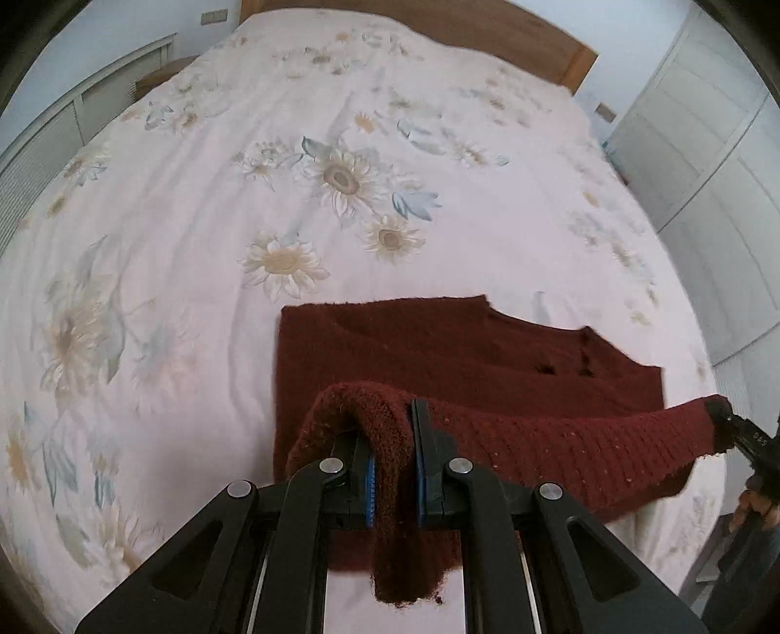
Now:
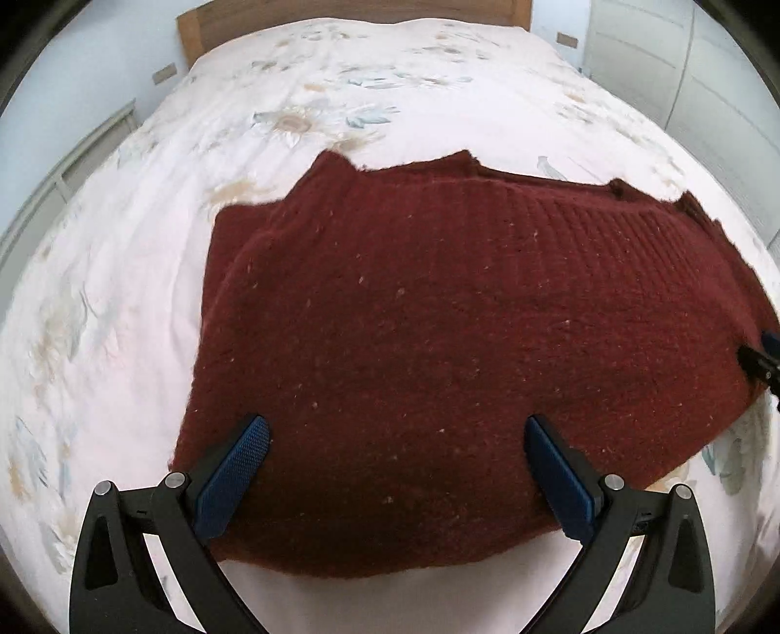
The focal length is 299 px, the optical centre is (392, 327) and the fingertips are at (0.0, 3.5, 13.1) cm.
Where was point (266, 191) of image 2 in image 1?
[319, 277]
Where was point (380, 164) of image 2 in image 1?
[418, 287]
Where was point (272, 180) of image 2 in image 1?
[324, 262]
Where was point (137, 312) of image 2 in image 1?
[193, 365]
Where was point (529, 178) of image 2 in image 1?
[520, 322]
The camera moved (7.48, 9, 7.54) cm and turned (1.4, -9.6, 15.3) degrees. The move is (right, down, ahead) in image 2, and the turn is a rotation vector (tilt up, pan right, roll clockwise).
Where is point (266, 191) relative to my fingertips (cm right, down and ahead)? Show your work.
Same point in image 1: (319, 277)
Lens distortion: too large to triangulate
Depth by eye ≈ 22.7 cm
Right of the camera ≈ -11.2 cm
Down from the camera ≈ -12.0 cm
From the fingertips = (right, down, depth) - fingertips = (-11.2, -12.0, 22.7) - (0.0, 3.5, 13.1) = (-11.2, -15.5, 9.6) cm
Is that point where the fingertips would close? no
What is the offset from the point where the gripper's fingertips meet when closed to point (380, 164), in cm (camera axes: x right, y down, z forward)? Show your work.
Same point in image 1: (418, 287)
Lens distortion: too large to triangulate
Depth by eye ≈ 24.0 cm
Right of the camera ≈ -1.1 cm
Down from the camera ≈ -14.7 cm
From the fingertips = (right, down, depth) - fingertips = (-1.1, -14.7, 24.0) - (0.0, 3.5, 13.1) = (-1.1, -18.2, 10.9) cm
Is that point where the fingertips would close? no
